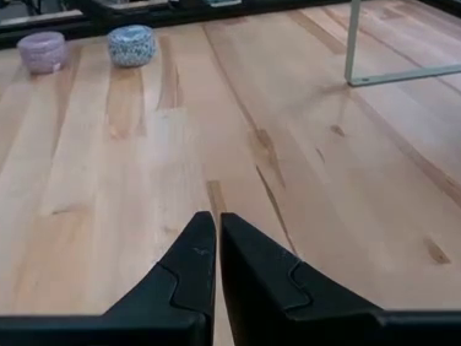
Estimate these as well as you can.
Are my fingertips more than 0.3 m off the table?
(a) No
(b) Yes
a
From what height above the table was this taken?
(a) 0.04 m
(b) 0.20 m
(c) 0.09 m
b
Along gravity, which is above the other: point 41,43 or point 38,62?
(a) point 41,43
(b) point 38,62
a
